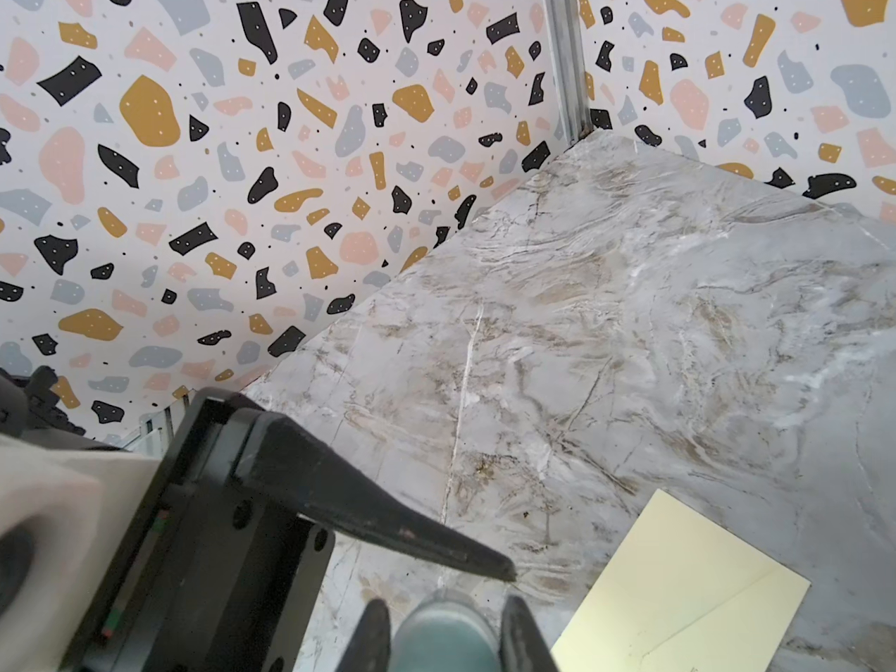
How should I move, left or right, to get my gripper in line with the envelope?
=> right
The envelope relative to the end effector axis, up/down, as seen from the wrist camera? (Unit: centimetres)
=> down by 23
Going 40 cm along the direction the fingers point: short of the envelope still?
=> No.
